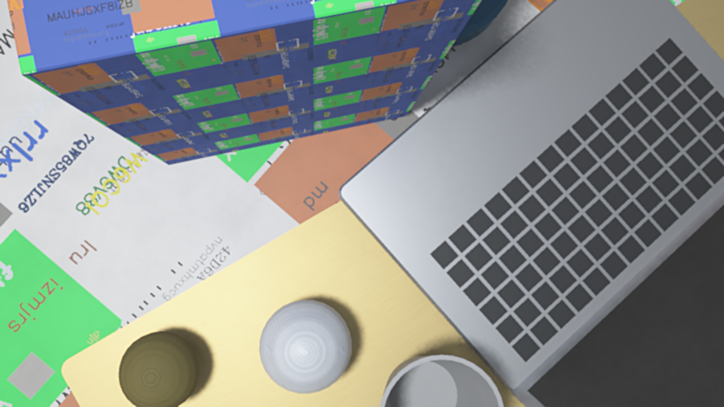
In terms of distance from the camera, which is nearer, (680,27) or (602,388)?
(602,388)

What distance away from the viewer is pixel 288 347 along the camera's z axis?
0.470 metres

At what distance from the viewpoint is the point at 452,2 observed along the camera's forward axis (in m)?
0.295

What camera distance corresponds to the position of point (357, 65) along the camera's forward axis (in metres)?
0.366

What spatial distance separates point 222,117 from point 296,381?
0.614 ft

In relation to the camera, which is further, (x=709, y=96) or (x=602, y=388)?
(x=709, y=96)

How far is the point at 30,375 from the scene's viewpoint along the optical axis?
1.709ft

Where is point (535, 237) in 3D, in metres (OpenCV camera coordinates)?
(0.135, 0.026, 0.540)

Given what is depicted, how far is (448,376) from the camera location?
53.6 centimetres

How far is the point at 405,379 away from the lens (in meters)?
0.534

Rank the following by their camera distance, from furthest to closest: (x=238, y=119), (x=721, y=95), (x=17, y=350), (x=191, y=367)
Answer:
(x=721, y=95), (x=17, y=350), (x=191, y=367), (x=238, y=119)

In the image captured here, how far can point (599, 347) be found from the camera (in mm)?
513

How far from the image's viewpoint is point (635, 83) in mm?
555

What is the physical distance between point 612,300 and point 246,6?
389mm

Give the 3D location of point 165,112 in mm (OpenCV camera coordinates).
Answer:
(-106, -49, 375)

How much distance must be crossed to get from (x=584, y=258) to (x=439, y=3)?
312mm

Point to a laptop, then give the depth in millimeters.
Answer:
(571, 208), 543 millimeters

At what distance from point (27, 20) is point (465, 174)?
347 millimetres

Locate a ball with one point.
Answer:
(159,370)
